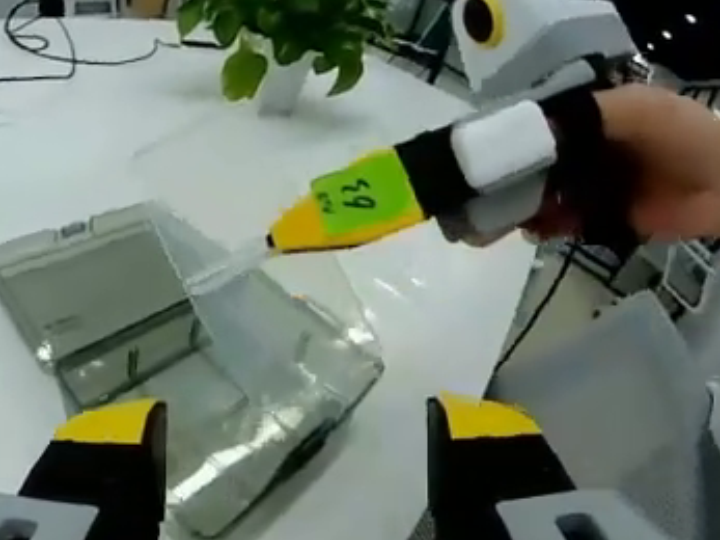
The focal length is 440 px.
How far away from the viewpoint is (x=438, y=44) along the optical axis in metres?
1.98

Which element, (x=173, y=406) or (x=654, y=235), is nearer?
(x=654, y=235)

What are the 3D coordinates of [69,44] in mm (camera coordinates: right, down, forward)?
(-576, -443, 647)

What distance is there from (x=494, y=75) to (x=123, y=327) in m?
0.24

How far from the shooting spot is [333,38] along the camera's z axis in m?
0.61

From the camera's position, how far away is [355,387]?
0.846 ft

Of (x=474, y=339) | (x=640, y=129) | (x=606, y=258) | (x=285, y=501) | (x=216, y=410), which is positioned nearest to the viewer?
(x=640, y=129)

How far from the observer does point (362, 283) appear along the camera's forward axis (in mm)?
425

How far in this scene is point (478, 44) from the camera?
18.2 cm

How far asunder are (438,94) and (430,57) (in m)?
0.52

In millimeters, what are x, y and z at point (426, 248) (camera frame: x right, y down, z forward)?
(82, -26, 536)

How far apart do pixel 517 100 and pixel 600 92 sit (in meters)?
0.04

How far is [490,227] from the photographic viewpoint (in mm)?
152

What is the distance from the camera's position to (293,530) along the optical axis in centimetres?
21.4

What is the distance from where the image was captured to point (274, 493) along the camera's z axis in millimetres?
228

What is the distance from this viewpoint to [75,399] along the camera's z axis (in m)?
0.17

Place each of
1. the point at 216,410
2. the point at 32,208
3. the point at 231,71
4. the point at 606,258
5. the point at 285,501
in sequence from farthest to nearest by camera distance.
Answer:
the point at 606,258 → the point at 231,71 → the point at 32,208 → the point at 216,410 → the point at 285,501

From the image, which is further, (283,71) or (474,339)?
(283,71)

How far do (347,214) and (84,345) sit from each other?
6.70 inches

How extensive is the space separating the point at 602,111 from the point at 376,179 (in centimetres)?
9.3

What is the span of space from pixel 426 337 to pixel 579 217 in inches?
8.97

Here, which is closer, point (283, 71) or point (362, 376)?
point (362, 376)

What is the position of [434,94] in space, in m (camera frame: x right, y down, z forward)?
(0.303, -0.660, 1.570)
